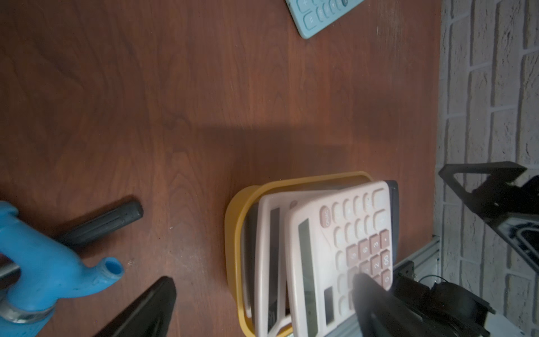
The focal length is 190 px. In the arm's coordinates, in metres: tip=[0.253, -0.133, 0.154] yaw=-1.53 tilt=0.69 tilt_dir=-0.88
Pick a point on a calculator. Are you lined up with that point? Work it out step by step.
Calculator: at (337, 234)
Spot straight below the gripper: (195, 213)
Offset right in the picture ~ 0.086 m
Offset up in the picture ~ -0.003 m
Picture right, in the arm's axes = (cos(yaw), sin(yaw)) = (cos(-1.53), sin(-1.53)) = (0.041, -0.999)
Picture up, in the arm's axes = (-sin(yaw), cos(yaw)) = (0.999, 0.041)
Move = offset right * picture right + offset up * picture up = 0.086 * (0.041, -0.999) + (-0.003) * (0.999, 0.041) = (0.001, -0.086) m
Target = tip + move = (0.253, -0.133) + (0.001, -0.086) = (0.254, -0.219) m
Length of the move = sqrt(0.001**2 + (-0.086)**2) = 0.086 m
Lined up (within 0.02 m)? 0.086 >= 0.02, so no
